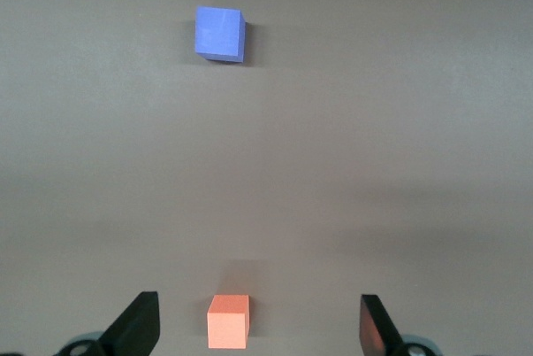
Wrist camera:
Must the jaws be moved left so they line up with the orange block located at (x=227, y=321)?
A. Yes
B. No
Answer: A
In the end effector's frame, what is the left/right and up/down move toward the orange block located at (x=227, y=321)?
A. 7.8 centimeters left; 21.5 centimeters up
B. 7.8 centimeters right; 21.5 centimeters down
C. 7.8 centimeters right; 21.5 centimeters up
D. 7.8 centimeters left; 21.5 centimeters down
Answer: D
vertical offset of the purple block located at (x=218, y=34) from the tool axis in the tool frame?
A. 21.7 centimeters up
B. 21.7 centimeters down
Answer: A
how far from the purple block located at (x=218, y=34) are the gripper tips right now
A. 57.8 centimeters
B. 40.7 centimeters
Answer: B
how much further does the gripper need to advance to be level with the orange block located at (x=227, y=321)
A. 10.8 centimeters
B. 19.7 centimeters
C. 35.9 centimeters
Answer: C
